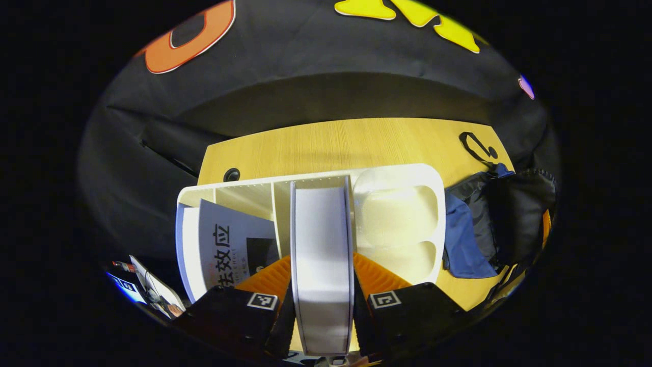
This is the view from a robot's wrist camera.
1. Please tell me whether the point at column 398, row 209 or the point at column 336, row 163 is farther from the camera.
point at column 336, row 163
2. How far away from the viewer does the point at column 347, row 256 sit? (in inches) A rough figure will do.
4
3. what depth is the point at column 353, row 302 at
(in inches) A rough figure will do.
3
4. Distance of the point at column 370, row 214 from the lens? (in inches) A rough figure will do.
6
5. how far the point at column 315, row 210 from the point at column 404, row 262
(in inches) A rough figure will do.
5
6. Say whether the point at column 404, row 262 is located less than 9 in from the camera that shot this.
Yes.
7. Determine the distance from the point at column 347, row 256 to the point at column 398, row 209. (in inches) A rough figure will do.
4
